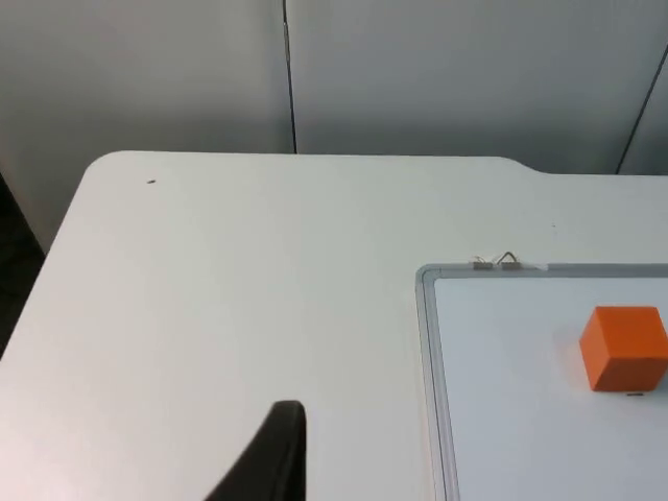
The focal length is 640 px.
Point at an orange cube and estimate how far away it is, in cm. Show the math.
Location: (622, 341)
Opposite edges: (623, 307), (623, 390)
Apparent size = 390 - 307 = 83 px
True size: about 6.8 cm
Depth = focal length * true size / apparent size = 640 * 6.8 / 83 = 52.4 cm
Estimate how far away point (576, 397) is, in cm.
52.5
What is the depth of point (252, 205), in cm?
69.4
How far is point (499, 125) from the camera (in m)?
0.770
